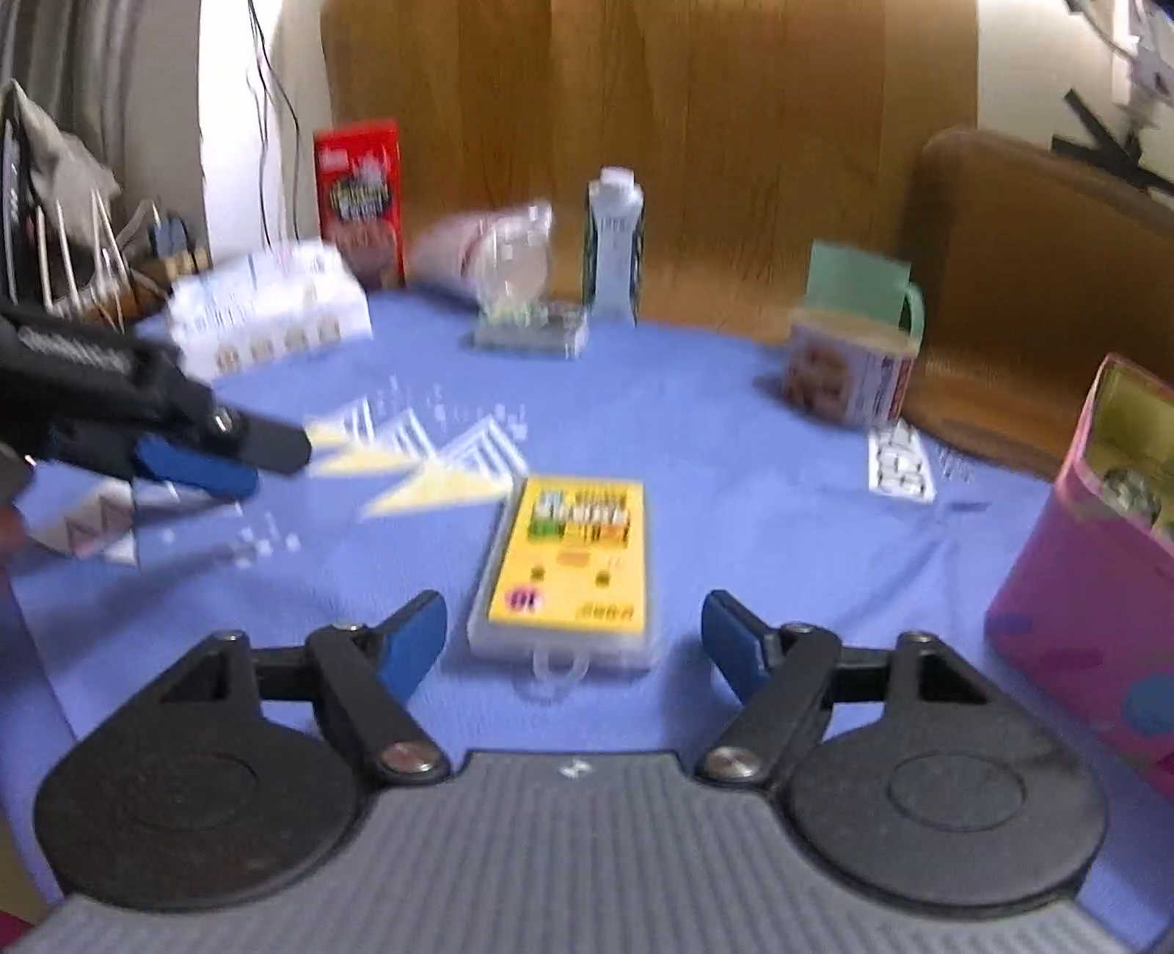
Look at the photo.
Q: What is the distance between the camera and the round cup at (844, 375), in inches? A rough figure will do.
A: 11in or so.
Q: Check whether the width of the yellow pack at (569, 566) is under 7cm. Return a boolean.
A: True
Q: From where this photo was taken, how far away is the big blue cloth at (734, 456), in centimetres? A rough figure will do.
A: Around 24cm.
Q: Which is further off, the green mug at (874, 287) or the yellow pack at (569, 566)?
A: It's the green mug.
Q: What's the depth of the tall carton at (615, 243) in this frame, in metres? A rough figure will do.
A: Maybe 0.40m.
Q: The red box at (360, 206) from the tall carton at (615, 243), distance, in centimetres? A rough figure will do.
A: Looks like 26cm.
